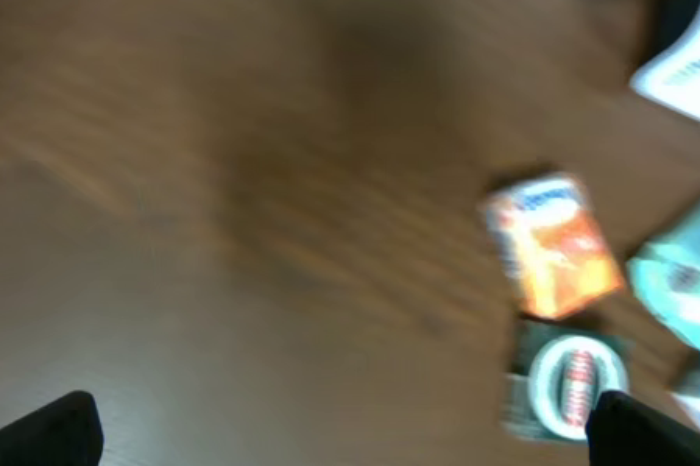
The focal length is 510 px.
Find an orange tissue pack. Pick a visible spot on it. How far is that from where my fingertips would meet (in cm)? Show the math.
Where the fingertips would meet: pixel (335, 421), depth ≈ 9.5 cm
Orange tissue pack: pixel (563, 271), depth ≈ 27.7 cm
Ahead = object depth - fingertip depth = 27.7 - 9.5 = 18.2 cm
Right of the fingertips ≈ 12.3 cm
Down from the fingertips ≈ -1.7 cm
Distance = sqrt(ahead^2 + right^2 + down^2) = sqrt(18.2^2 + 12.3^2 + (-1.7)^2) = 22.0 cm
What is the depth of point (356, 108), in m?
0.29
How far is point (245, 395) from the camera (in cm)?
26.2
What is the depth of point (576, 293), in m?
0.28
